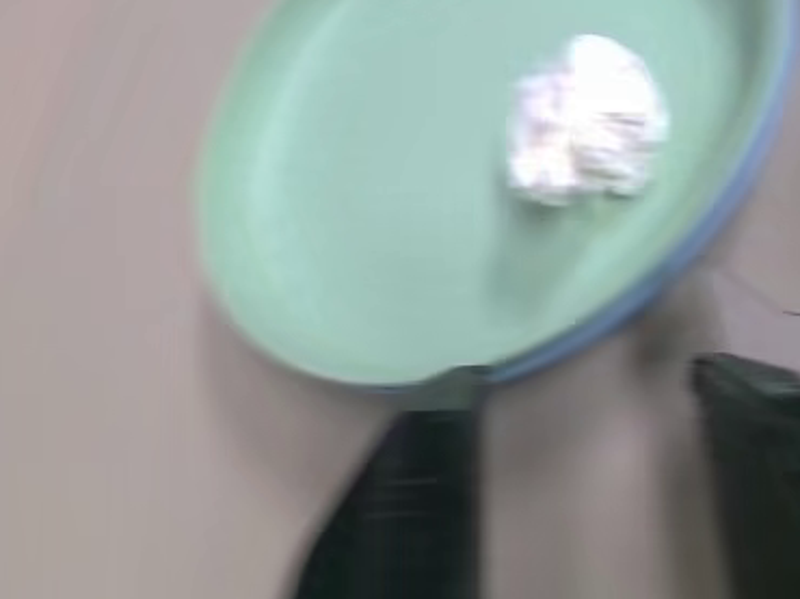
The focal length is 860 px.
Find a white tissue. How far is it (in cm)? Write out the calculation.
Position in the image: (589, 128)
Opposite edges: (588, 35), (588, 193)
Apparent size = 193 - 35 = 158 px
Physical size ≈ 4.3 cm
Depth = focal length * physical size / apparent size = 860 * 4.3 / 158 = 23.4 cm
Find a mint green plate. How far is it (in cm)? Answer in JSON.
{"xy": [372, 256], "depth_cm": 26.4}
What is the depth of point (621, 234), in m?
0.221
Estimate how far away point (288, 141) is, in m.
0.305
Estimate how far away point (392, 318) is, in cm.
24.9
